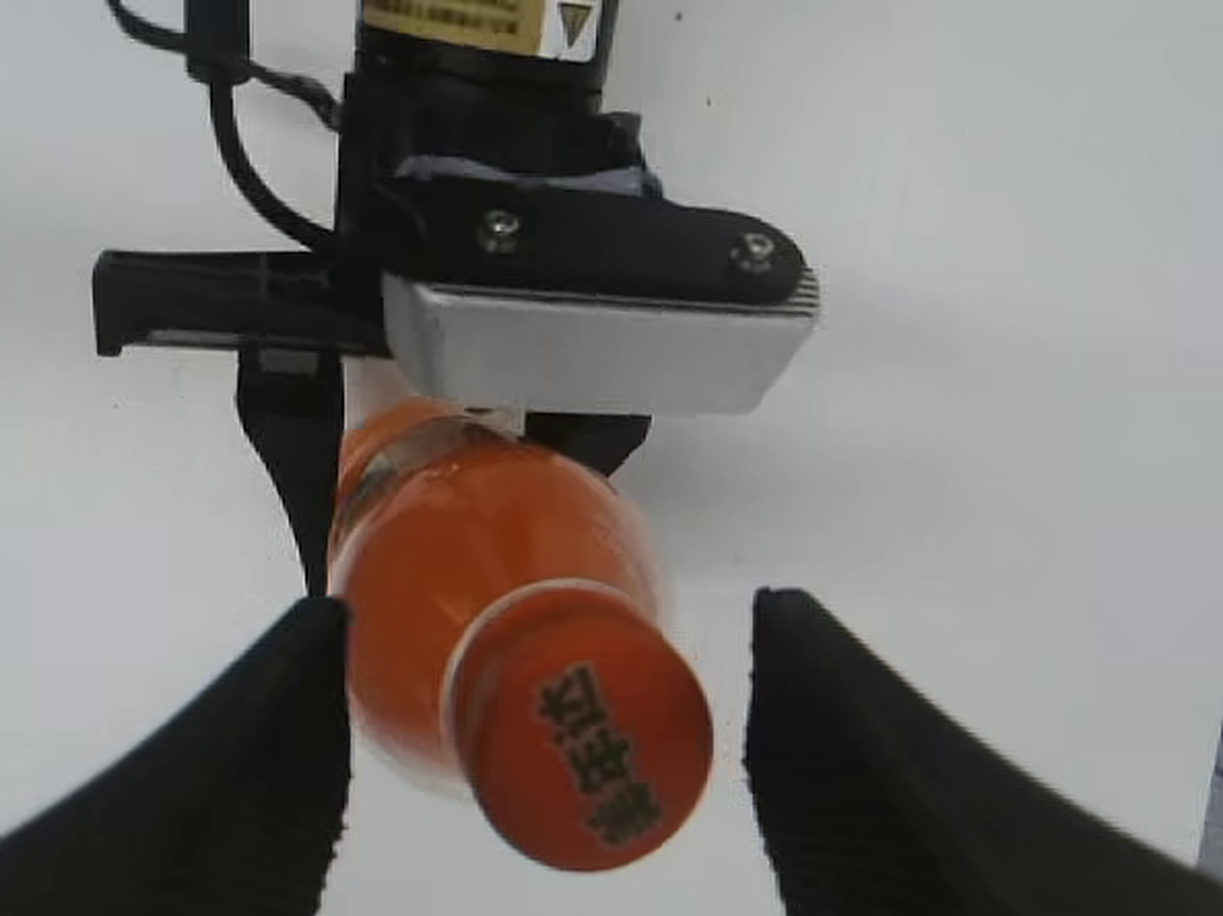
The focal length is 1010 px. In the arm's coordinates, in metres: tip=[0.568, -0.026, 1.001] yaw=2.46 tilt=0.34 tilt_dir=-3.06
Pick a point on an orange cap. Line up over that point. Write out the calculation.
Orange cap: at (595, 754)
Going straight down, the gripper lands at: (558, 671)
Gap right in the picture ≈ 0.002 m
Gap up in the picture ≈ -0.006 m
Picture right, in the arm's axes = (cos(yaw), sin(yaw)) = (cos(2.46), sin(2.46)) = (-0.777, 0.630)
Picture up, in the arm's axes = (-sin(yaw), cos(yaw)) = (-0.630, -0.777)
Move = gap right × picture right + gap up × picture up = 0.002 × (-0.777, 0.630) + (-0.006) × (-0.630, -0.777) = (0.002, 0.006) m
New position = tip + move = (0.568, -0.026) + (0.002, 0.006) = (0.570, -0.020) m
Distance to move = √(0.002² + 0.006²) = 0.006 m
Lined up to begin with (within 0.02 m)? 0.006 < 0.02, so yes
